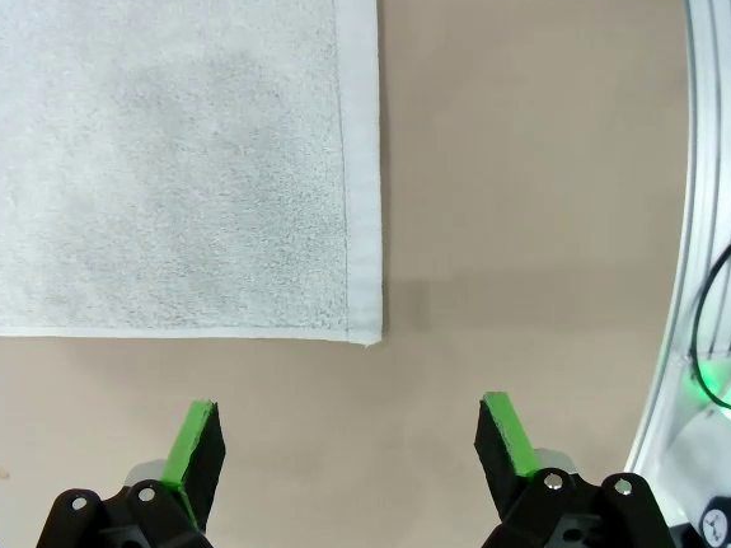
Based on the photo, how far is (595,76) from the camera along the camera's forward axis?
18.5cm

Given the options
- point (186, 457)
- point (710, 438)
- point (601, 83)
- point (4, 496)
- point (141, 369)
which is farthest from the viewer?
point (710, 438)

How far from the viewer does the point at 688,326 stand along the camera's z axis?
1.189 feet

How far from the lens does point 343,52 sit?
0.189 m

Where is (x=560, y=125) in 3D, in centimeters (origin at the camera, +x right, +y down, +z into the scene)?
(9.0, -6.9, 19.3)

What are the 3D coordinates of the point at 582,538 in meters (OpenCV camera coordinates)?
(0.054, 0.064, 0.091)

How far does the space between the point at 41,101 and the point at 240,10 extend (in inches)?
4.94

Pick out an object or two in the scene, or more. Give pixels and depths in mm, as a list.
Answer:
- bench (515, 159): 199 mm
- towel (149, 146): 206 mm

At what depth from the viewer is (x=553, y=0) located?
0.176 metres

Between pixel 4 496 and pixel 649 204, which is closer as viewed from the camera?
pixel 649 204

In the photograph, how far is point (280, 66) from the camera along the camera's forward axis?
19.2cm

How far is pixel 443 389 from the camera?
0.235m

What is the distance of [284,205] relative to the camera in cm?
21.1

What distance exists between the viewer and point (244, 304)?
0.227 meters

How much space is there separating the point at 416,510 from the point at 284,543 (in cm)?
9.8

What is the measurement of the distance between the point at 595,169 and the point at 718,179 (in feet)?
0.815

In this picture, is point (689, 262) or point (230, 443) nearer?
point (230, 443)

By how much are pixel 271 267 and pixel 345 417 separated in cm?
9.1
